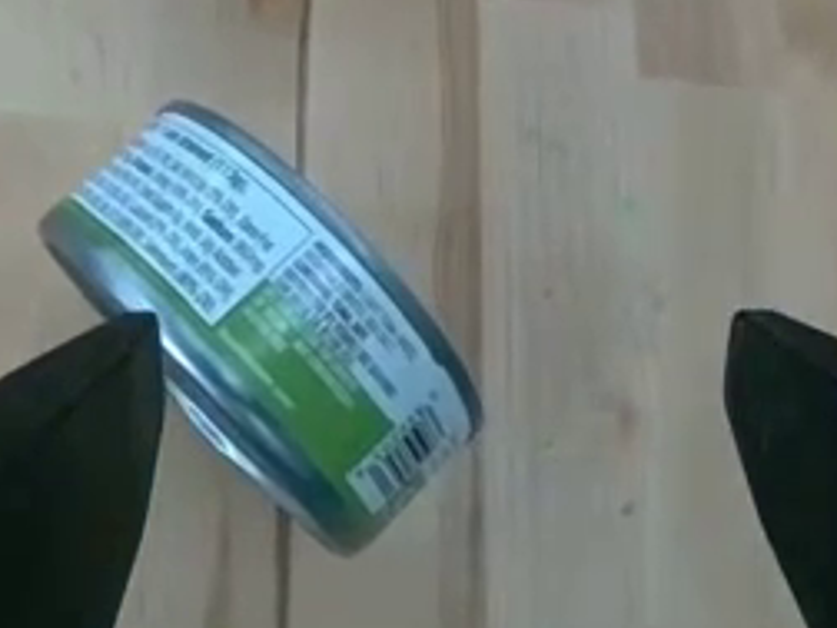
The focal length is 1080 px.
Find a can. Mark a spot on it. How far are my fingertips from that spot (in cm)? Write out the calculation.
Where the fingertips would meet: at (457, 351), depth ≈ 11.0 cm
Can: at (197, 237), depth ≈ 16.8 cm
Ahead = object depth - fingertip depth = 16.8 - 11.0 = 5.8 cm
Right of the fingertips ≈ -3.5 cm
Down from the fingertips ≈ -0.7 cm
Distance = √(ahead² + right² + down²) = √(5.8² + (-3.5)² + (-0.7)²) = 6.8 cm
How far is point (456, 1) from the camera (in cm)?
28.2
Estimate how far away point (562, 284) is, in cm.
26.3
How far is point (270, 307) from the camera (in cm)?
16.5
